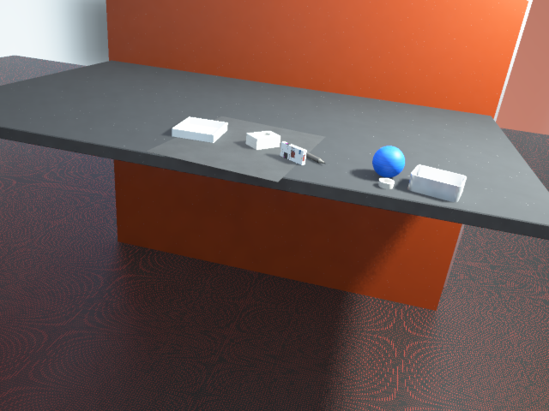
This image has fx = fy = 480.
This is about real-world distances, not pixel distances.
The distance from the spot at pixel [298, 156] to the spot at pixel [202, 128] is 29.4 cm.
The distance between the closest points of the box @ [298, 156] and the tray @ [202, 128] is 16.3 cm.
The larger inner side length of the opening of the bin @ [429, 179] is 9.5 cm.
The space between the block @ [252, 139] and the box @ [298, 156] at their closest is 5.4 cm.
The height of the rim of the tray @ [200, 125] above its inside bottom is 1.7 cm.
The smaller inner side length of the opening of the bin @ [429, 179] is 7.0 cm.
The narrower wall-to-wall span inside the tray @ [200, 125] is 9.6 cm.
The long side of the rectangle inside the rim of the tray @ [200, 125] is 11.0 cm.
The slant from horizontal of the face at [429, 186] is 90 degrees.
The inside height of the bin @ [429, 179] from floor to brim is 3.2 cm.
